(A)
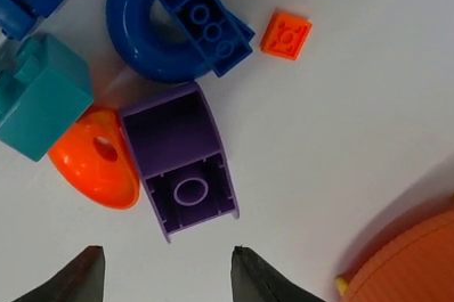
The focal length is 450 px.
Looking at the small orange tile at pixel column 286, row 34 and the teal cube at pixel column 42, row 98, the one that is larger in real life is the teal cube.
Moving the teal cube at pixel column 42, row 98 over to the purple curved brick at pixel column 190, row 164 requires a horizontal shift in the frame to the right.
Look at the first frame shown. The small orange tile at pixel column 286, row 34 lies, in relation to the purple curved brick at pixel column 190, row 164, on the right side of it in the image.
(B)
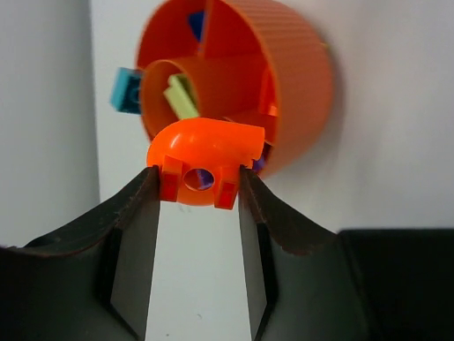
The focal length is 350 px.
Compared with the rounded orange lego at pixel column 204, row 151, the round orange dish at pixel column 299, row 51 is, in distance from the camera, farther.
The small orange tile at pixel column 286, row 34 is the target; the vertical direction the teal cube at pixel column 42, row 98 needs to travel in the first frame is up.
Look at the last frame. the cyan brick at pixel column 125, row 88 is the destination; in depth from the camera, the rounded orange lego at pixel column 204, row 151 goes farther
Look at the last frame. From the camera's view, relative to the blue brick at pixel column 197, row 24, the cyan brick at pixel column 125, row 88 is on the left.
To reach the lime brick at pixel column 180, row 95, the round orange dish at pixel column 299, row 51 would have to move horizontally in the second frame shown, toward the left.
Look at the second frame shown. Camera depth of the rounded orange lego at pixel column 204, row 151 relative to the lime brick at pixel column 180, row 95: closer.
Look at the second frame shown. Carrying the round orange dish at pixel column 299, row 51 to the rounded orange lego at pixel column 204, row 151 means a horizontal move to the left in the frame.
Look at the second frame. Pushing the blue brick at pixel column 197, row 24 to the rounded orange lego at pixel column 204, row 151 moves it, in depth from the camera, closer
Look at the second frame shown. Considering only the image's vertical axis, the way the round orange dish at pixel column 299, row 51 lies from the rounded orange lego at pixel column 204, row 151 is up.
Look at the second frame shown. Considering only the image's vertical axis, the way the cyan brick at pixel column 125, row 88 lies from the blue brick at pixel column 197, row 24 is down.
